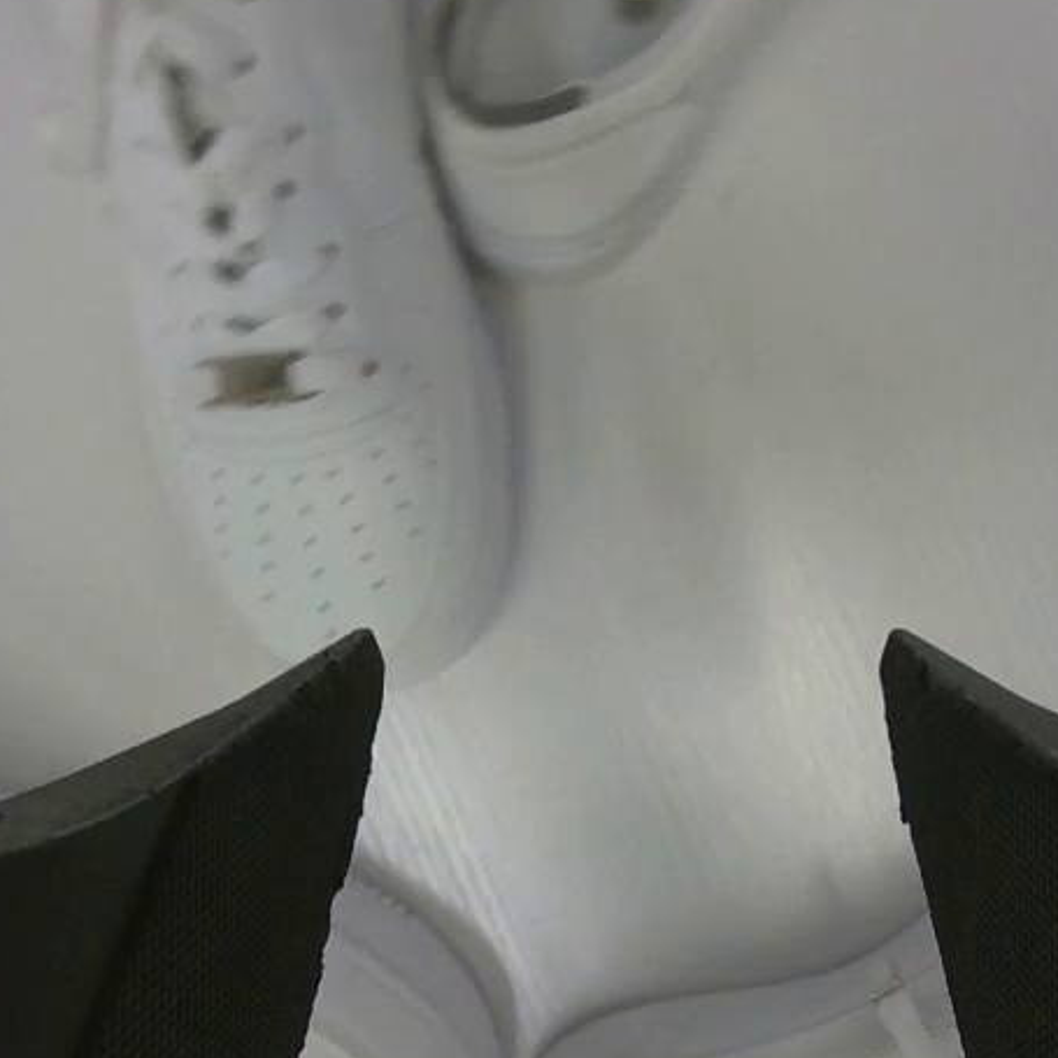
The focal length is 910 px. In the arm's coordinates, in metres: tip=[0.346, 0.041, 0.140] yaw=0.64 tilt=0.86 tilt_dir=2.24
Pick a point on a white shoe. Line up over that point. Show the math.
White shoe: pixel (866, 1021)
Spot straight below the gripper: (644, 592)
Error right in the picture: about 0.059 m
Error up in the picture: about -0.112 m
Picture right, in the arm's axes = (cos(yaw), sin(yaw)) = (cos(0.64), sin(0.64)) = (0.802, 0.597)
Picture up, in the arm's axes = (-sin(yaw), cos(yaw)) = (-0.597, 0.802)
Move = error right * picture right + error up * picture up = 0.059 * (0.802, 0.597) + (-0.112) * (-0.597, 0.802) = (0.114, -0.055) m
Goal = tip + move = (0.346, 0.041) + (0.114, -0.055) = (0.460, -0.014) m
Distance to move = sqrt(0.114^2 + (-0.055)^2) = 0.127 m
Lined up before the move (within 0.02 m)? 0.127 >= 0.02, so no
